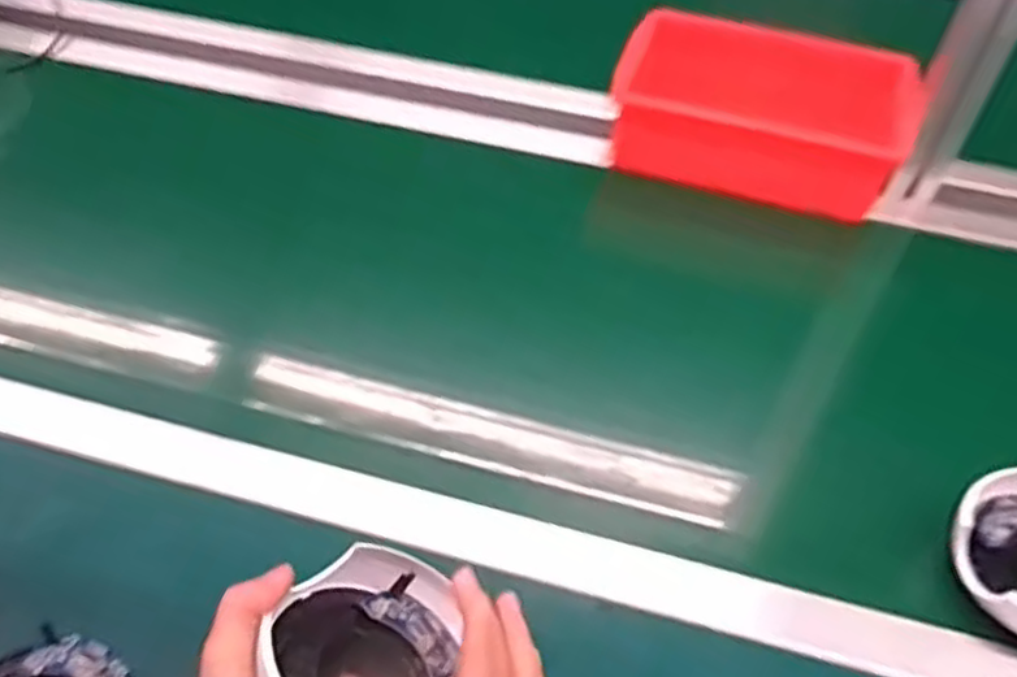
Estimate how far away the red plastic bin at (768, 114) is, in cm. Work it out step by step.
Endpoints: (612, 83), (914, 146)
Physical span ~ 27.6 cm
Span in the image = sqrt((914 - 612)**2 + (146 - 83)**2) = 309 px
Focal length ~ 890 px
Distance = focal length * physical span / span in the image = 890 * 27.6 / 309 = 79.5 cm
